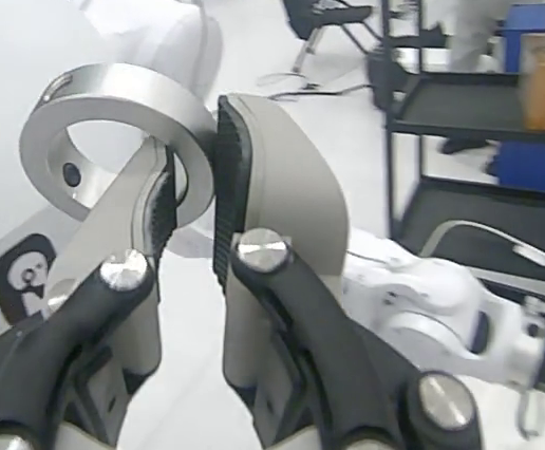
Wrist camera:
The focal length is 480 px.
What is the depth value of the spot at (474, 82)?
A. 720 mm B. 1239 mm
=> B.
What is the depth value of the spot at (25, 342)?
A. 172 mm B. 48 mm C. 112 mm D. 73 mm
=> D.
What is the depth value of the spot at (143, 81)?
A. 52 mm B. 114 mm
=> B.
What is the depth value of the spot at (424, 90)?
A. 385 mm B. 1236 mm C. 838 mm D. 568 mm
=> B.
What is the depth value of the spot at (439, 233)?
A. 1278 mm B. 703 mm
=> A.
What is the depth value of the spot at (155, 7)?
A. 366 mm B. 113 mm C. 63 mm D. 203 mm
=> A.
